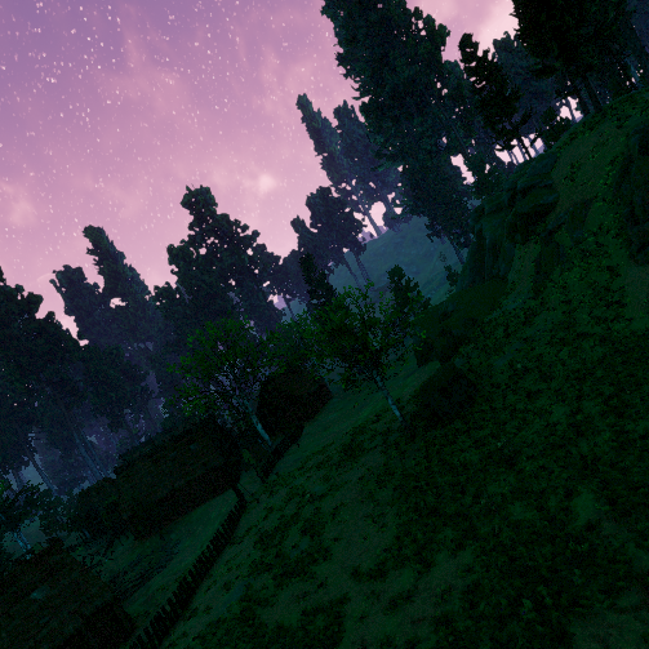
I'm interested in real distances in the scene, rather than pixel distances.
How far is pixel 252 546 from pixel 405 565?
1368cm

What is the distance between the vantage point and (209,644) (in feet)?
61.1

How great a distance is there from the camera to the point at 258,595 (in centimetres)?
2047

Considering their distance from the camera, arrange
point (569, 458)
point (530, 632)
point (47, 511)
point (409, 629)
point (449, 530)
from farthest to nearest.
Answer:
1. point (47, 511)
2. point (449, 530)
3. point (569, 458)
4. point (409, 629)
5. point (530, 632)

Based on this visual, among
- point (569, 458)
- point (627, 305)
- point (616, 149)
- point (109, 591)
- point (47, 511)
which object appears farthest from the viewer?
point (47, 511)

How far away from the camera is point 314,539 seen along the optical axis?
73.6 ft

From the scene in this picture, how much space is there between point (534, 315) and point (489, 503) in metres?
15.8

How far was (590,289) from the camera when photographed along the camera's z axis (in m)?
23.1

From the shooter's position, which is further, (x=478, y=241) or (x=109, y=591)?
(x=478, y=241)

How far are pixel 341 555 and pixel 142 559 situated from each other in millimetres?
31988

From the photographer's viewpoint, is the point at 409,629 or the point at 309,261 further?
the point at 309,261

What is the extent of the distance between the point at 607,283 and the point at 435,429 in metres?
12.5

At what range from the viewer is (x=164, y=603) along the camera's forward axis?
29.4 meters

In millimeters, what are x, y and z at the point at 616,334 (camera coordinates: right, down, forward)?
(13575, 510, 18463)

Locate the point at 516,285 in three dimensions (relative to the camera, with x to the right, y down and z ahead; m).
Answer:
(15.50, -3.03, 32.56)

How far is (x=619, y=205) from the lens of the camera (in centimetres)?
2316

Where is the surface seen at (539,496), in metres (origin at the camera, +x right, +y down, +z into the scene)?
(7.78, 6.20, 14.13)

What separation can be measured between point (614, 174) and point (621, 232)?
3.99 m

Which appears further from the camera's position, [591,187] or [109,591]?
[109,591]

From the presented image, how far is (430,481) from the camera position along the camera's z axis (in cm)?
2004

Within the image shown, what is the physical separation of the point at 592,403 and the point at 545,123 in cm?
5158

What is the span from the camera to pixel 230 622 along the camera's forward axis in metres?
19.5

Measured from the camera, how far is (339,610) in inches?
646
